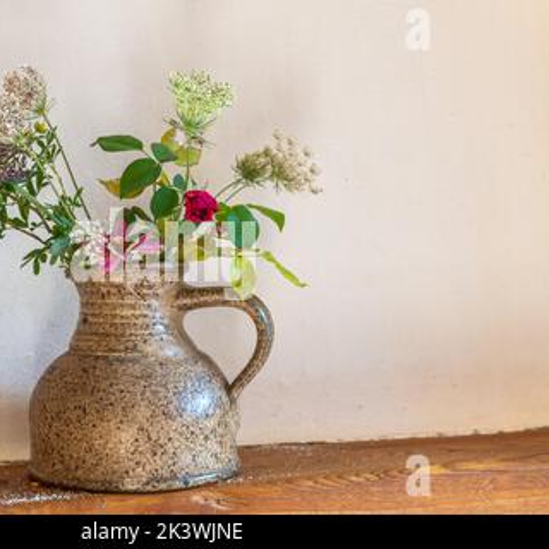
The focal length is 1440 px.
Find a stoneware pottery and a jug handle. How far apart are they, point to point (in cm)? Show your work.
Stoneware pottery: at (139, 392), depth ≈ 116.1 cm
Jug handle: at (247, 307), depth ≈ 122.0 cm
Offset across the image ≈ 11.2 cm
Depth offset = 122.0 - 116.1 = 5.9 cm
Straight-line distance = √(offset across the image² + depth offset²) = √(11.2² + 5.9²) = 12.7 cm
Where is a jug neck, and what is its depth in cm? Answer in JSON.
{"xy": [127, 318], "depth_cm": 119.2}
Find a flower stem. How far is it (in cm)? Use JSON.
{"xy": [67, 165], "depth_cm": 122.7}
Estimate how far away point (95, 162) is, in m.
1.343
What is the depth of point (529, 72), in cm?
146.2
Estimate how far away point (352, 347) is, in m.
1.409
